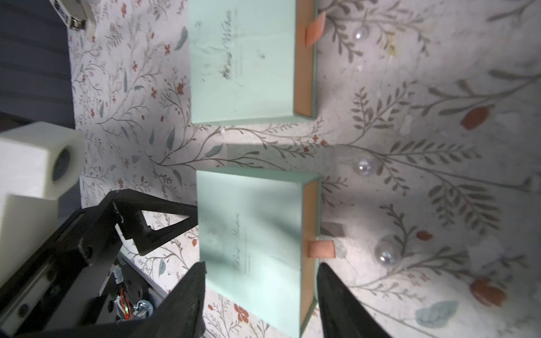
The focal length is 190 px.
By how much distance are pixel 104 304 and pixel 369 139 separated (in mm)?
210

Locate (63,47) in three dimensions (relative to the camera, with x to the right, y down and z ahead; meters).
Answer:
(-0.502, -0.280, 0.478)

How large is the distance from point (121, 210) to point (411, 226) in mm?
219

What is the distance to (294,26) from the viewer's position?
9.9 centimetres

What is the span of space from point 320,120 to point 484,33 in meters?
0.08

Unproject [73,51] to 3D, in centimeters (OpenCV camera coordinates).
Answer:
(-41.1, -23.1, 41.1)

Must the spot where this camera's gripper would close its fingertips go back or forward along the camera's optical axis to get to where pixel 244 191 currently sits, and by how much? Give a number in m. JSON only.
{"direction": "forward", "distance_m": 0.023}

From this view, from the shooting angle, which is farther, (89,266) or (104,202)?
(104,202)

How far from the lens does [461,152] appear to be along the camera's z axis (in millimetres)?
94

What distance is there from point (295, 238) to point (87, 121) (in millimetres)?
501

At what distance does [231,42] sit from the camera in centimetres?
12.4

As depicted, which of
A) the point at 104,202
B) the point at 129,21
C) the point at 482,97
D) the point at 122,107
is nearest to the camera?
the point at 482,97

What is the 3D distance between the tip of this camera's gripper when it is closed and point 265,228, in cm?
2.4

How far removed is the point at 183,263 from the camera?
0.24 metres

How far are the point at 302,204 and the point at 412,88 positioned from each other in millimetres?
84

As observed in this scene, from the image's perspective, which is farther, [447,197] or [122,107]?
[122,107]

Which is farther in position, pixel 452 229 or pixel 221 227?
pixel 221 227

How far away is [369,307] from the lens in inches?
4.88

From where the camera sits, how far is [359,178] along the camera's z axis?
0.12 meters

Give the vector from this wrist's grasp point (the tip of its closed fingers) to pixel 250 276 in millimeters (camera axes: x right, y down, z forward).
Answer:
(-8, 16, 27)

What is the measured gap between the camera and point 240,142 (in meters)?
0.17

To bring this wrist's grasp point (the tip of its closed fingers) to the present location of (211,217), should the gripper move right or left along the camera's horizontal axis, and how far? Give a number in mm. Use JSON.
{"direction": "left", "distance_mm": 38}

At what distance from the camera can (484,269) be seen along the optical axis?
3.66 inches

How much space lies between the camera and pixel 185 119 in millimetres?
215

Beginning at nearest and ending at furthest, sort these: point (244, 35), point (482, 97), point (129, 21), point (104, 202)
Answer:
point (482, 97) → point (244, 35) → point (104, 202) → point (129, 21)

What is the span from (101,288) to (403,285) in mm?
209

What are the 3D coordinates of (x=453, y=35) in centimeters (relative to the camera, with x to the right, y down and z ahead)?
(9.3, -5.9, 9.2)
